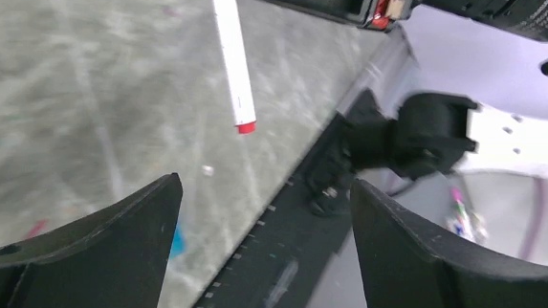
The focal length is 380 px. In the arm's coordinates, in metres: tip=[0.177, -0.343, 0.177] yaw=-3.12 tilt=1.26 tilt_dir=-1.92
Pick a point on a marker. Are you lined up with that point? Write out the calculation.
Marker: pixel (225, 2)
Spot straight below the gripper: (94, 199)
Offset right in the image ≈ 0.004 m
Offset up in the image ≈ 0.098 m
Image right, in the arm's axes = (cos(yaw), sin(yaw)) = (cos(-3.12), sin(-3.12)) = (-1.000, -0.022)
Image up, in the arm's axes = (-sin(yaw), cos(yaw)) = (0.022, -1.000)
Move = offset right * image right + offset up * image up = 0.004 * (-1.000, -0.022) + 0.098 * (0.022, -1.000) = (-0.002, -0.098) m
Target = tip + move = (0.177, -0.343) + (-0.002, -0.098) = (0.175, -0.441) m
Distance to move = sqrt((-0.002)^2 + (-0.098)^2) = 0.098 m
Lined up (within 0.02 m)? 0.098 >= 0.02, so no
